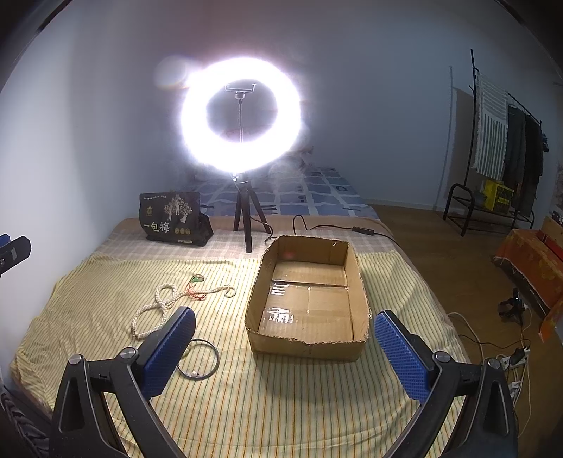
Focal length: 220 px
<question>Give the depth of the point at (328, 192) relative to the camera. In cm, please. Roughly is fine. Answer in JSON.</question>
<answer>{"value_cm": 105}</answer>
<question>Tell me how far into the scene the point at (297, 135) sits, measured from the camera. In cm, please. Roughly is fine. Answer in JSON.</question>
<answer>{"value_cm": 112}</answer>
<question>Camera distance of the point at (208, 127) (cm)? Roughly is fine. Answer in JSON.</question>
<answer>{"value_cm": 43}</answer>
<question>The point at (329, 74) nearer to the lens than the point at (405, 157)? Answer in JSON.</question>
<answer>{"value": true}</answer>
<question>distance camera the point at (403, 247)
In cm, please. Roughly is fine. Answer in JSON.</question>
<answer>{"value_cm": 123}</answer>
